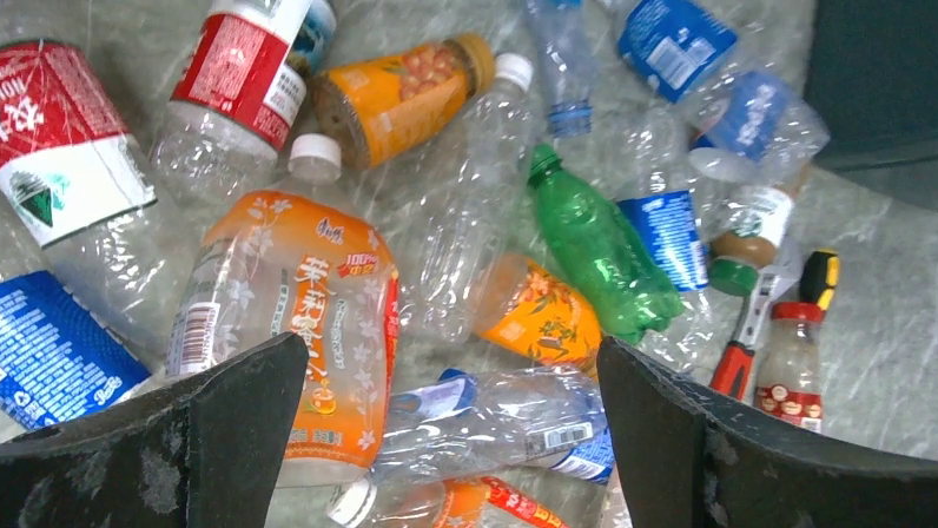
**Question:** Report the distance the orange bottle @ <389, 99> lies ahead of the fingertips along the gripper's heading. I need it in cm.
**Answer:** 18.9 cm.

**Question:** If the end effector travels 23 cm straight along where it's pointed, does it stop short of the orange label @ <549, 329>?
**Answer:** No.

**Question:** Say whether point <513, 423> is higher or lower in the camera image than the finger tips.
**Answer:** Lower.

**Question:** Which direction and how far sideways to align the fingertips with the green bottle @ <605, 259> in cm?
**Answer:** 10.0 cm right.

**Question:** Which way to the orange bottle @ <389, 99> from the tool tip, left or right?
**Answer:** Left.

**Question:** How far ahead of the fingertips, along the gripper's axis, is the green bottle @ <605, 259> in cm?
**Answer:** 16.2 cm.

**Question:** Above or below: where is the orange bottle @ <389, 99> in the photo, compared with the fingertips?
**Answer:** Above.

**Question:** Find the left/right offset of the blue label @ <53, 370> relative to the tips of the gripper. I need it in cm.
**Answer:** 19.5 cm left.

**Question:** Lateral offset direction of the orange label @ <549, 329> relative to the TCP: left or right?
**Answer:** Right.

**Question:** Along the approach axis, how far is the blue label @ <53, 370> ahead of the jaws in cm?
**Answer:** 3.9 cm.

